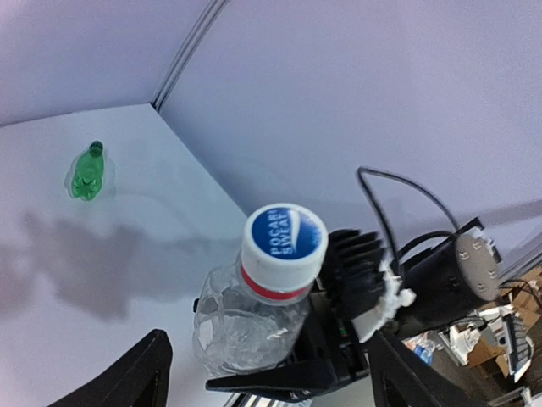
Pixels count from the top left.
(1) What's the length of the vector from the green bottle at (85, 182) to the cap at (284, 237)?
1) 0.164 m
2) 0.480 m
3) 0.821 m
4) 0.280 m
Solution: 2
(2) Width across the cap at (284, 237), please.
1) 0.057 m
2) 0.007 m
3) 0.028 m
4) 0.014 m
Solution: 3
